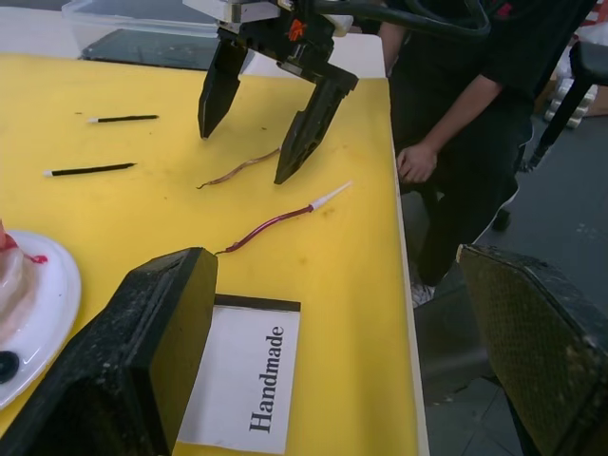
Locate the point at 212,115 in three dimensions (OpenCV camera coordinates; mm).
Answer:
(-70, -88, 281)

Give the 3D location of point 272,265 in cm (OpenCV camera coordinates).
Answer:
(-1.8, 1.9, 21.0)

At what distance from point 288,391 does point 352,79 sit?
7.68 inches

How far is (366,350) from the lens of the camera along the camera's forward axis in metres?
0.18

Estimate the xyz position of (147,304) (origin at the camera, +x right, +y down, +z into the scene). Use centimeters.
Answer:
(-2.8, 1.3, 6.6)

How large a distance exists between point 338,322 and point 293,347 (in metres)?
0.03

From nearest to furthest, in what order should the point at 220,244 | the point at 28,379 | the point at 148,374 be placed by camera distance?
the point at 148,374
the point at 28,379
the point at 220,244

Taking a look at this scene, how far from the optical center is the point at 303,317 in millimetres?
187

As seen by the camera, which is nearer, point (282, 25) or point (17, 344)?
point (17, 344)

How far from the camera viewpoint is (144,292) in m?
0.07

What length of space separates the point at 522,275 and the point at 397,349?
0.376 feet

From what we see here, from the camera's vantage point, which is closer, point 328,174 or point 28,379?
point 28,379

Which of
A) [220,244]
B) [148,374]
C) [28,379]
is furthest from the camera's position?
[220,244]

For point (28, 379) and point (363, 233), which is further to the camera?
point (363, 233)

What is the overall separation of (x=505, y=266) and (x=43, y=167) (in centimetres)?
30.2

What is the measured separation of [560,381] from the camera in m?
0.06

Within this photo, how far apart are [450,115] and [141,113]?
0.77m

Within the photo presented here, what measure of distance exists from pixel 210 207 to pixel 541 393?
0.679 feet

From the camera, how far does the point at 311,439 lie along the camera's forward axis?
0.487 feet

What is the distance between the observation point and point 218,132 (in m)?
0.30

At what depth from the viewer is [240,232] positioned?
22.7 cm

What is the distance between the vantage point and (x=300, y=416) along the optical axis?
0.15m

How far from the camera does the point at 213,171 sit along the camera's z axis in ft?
0.88
